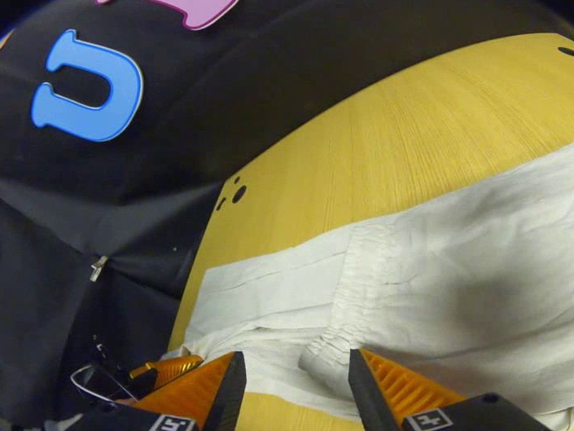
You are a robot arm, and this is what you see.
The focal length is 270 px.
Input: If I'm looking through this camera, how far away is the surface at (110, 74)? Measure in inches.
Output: I'd estimate 12.2 inches.
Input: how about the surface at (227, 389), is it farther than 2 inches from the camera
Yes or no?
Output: yes
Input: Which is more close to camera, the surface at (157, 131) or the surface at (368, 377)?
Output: Looks like the surface at (368, 377).
